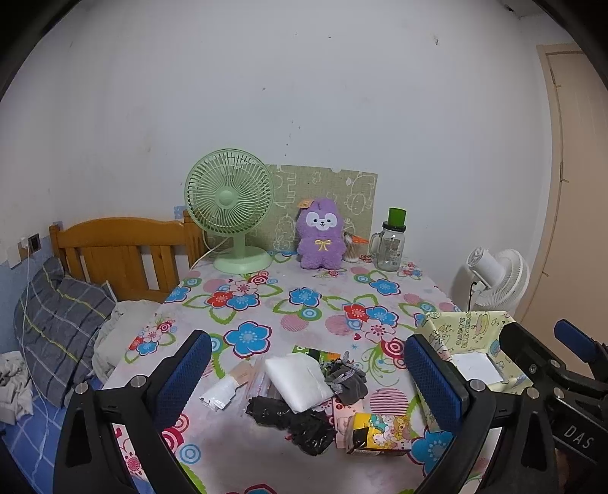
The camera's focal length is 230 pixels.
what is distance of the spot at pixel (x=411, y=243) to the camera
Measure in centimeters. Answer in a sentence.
In camera coordinates, the spot at pixel (x=411, y=243) has a depth of 81.1 centimeters.
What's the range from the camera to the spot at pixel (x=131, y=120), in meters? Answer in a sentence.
The distance between the lens and the spot at pixel (x=131, y=120) is 0.554 meters.
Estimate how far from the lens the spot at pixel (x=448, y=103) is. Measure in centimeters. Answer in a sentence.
The distance from the camera to the spot at pixel (x=448, y=103) is 59.2 centimeters.
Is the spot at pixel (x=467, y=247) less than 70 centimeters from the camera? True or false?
False.
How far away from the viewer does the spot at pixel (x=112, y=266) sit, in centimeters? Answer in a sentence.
The spot at pixel (x=112, y=266) lies at roughly 73.3 centimeters from the camera.
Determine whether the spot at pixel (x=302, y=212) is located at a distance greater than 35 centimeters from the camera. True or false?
True.
